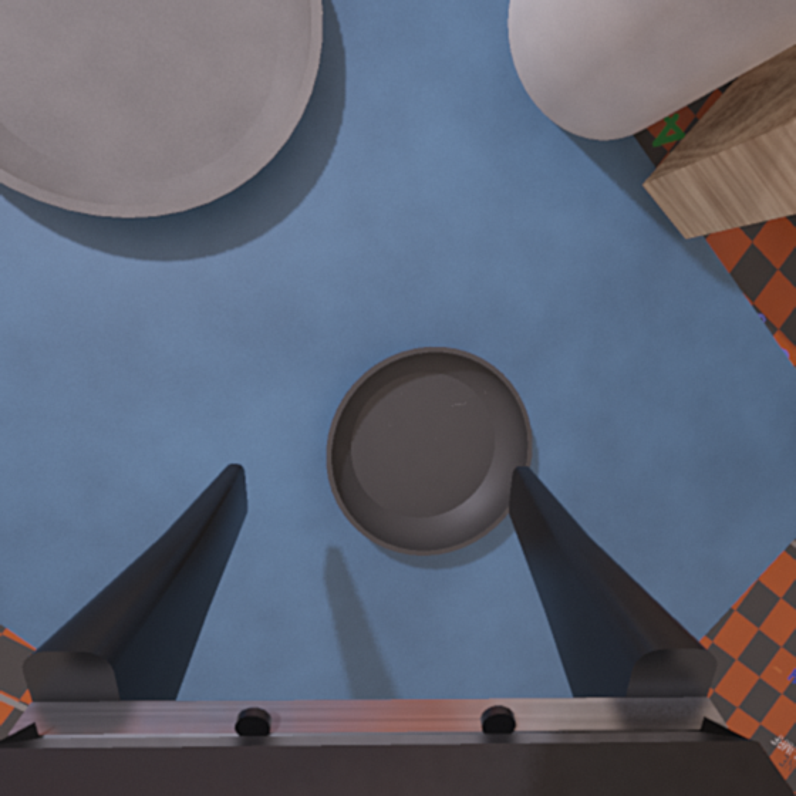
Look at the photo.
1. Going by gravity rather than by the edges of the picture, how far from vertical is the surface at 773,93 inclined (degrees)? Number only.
0
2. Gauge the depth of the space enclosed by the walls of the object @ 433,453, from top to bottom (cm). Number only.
1.3
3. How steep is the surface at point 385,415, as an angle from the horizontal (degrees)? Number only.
0
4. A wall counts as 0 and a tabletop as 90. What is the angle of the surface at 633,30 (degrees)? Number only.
0
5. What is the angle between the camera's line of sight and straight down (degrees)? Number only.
14
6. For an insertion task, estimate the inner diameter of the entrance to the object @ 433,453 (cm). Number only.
7.9
